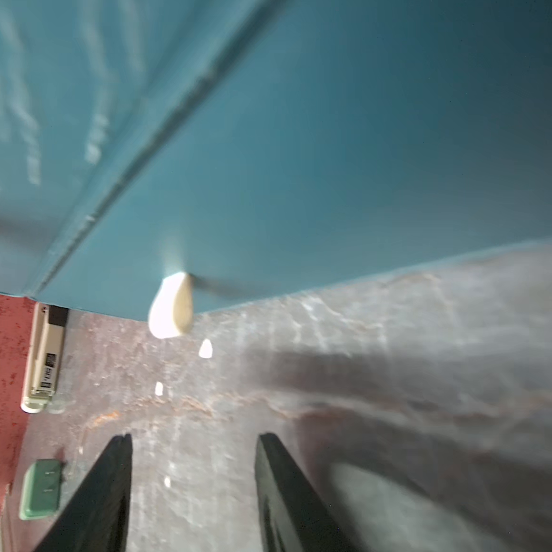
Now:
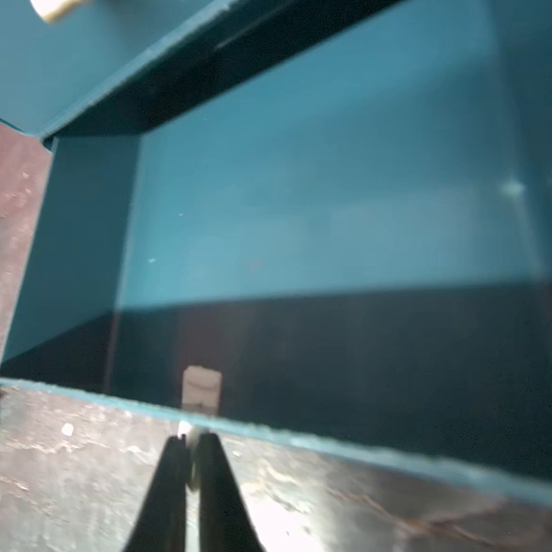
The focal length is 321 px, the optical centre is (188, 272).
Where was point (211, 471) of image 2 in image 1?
on the gripper
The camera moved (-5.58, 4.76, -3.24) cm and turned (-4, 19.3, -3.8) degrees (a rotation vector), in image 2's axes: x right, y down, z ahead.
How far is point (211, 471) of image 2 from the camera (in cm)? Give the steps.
Same point in image 1: it moves with the camera, so can't triangulate
Estimated depth: about 7.7 cm
